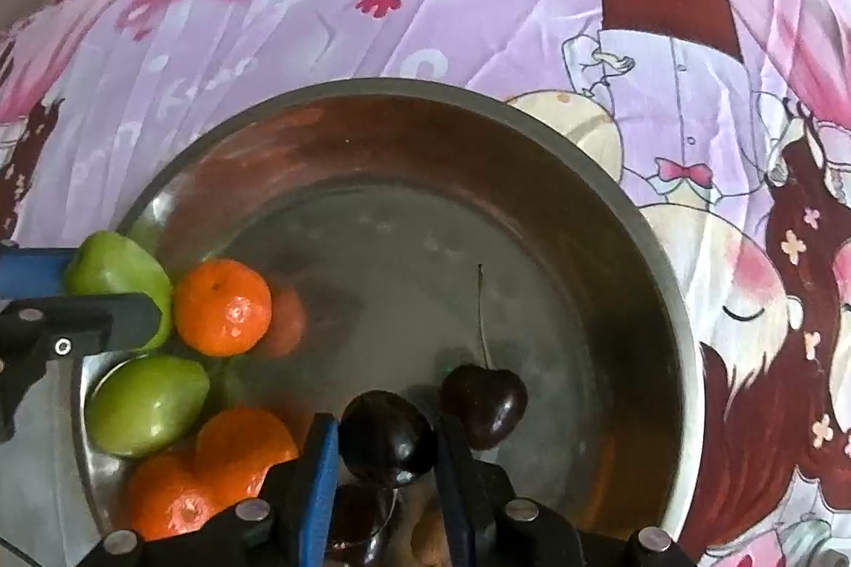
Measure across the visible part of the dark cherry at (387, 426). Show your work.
Actual size: about 2.6 cm
Edge pixels: (387, 391), (387, 488)
Size in pixels = 488 - 391 = 97 px
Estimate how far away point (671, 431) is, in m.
0.10
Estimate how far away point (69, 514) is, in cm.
18.2
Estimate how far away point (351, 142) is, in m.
0.16
